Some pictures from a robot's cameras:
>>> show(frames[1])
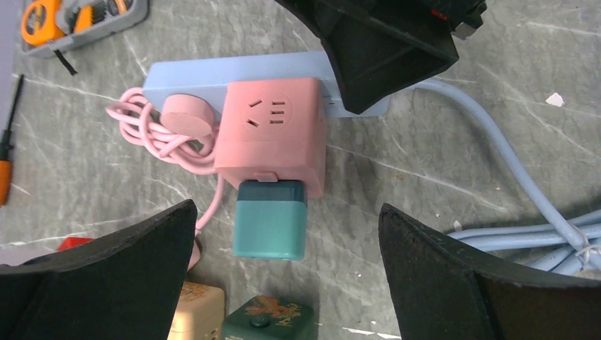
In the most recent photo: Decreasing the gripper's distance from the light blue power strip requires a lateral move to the left.
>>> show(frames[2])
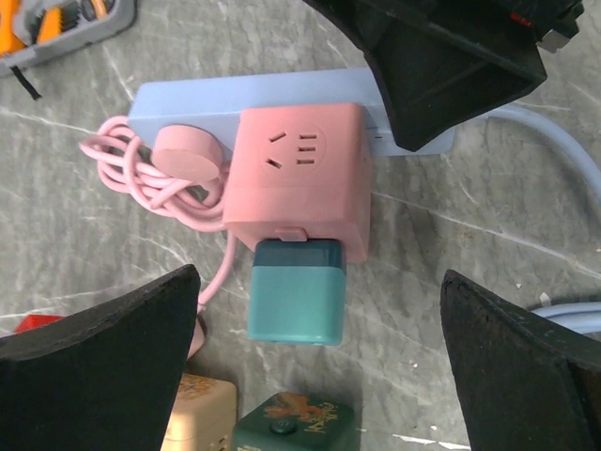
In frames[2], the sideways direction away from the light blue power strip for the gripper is right.
